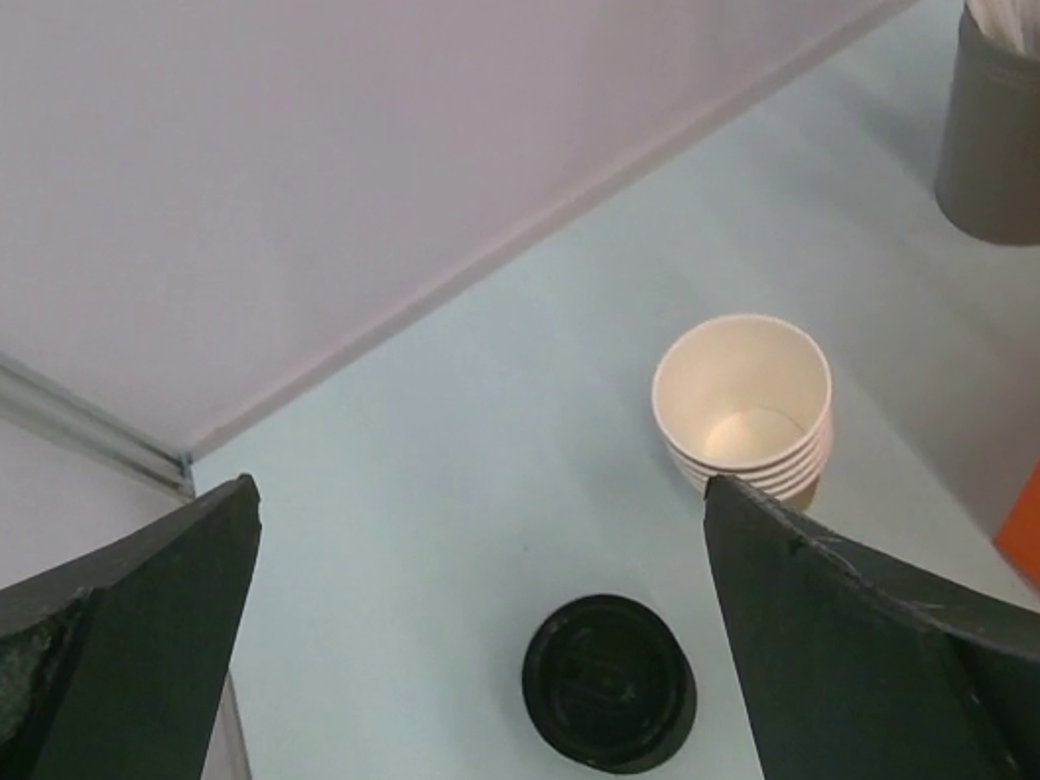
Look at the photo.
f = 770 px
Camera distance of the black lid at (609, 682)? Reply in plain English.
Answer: The black lid at (609, 682) lies at roughly 42.4 cm from the camera.
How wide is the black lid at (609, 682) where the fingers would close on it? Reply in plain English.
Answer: To grasp the black lid at (609, 682), the gripper must open about 8.8 cm.
